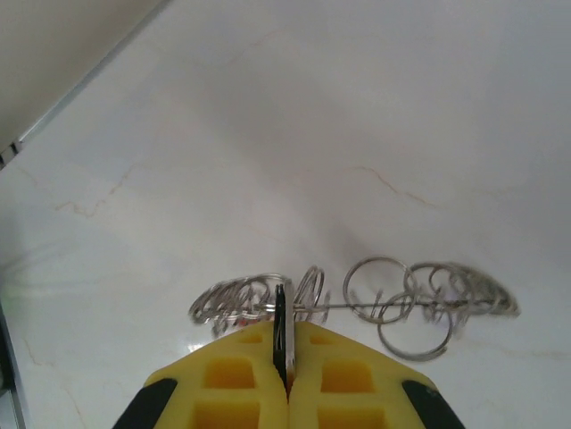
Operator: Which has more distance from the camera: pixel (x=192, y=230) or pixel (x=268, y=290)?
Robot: pixel (x=192, y=230)
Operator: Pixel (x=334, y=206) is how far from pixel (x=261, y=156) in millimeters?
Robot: 95 mm
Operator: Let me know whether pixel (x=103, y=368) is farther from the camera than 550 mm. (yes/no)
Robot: no
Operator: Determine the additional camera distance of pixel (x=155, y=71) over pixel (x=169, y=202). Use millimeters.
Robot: 87 mm
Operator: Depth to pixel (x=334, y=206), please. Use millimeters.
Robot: 311 mm
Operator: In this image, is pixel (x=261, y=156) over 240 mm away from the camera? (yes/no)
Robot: yes
